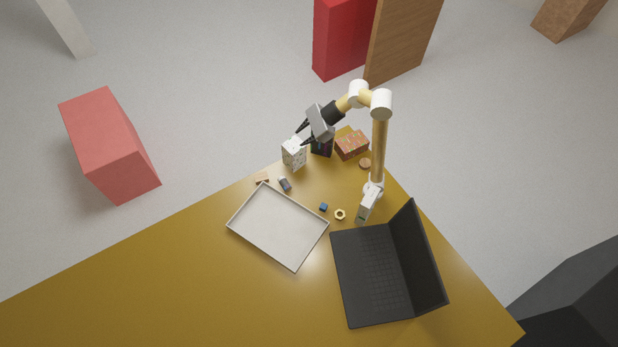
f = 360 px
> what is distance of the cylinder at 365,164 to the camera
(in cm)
148 cm
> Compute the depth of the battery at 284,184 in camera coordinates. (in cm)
142 cm
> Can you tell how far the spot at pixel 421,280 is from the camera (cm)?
115 cm
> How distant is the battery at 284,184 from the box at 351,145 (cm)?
31 cm
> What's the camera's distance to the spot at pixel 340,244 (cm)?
132 cm
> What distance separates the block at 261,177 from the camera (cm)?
144 cm
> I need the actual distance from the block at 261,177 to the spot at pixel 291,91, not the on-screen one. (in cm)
155 cm
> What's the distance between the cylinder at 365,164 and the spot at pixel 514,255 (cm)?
136 cm
